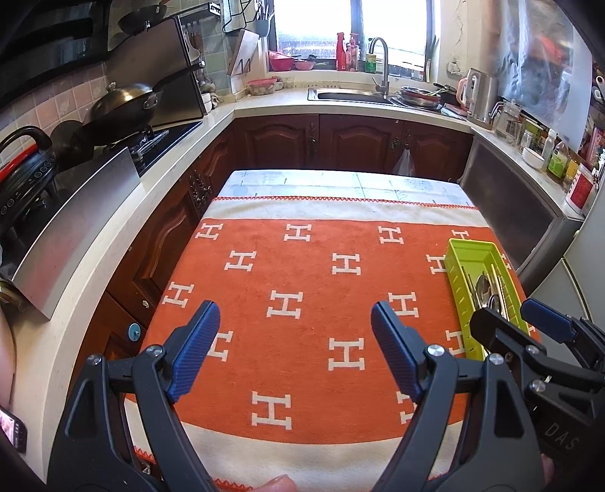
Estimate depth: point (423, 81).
111.9 cm.

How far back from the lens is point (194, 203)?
61.0 cm.

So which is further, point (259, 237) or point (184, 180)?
Point (184, 180).

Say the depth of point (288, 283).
34.8 cm.

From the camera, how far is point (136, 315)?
36.2 cm.

